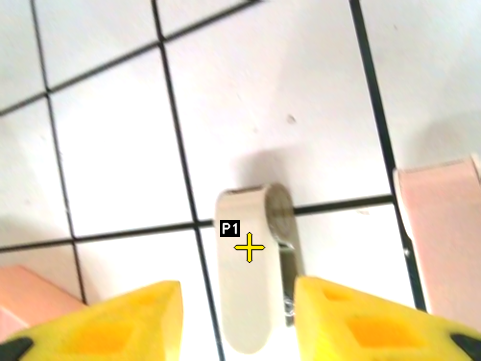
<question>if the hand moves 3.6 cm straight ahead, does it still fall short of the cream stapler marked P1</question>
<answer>Yes.</answer>
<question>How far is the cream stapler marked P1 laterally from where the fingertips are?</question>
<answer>0.6 cm to the right.</answer>
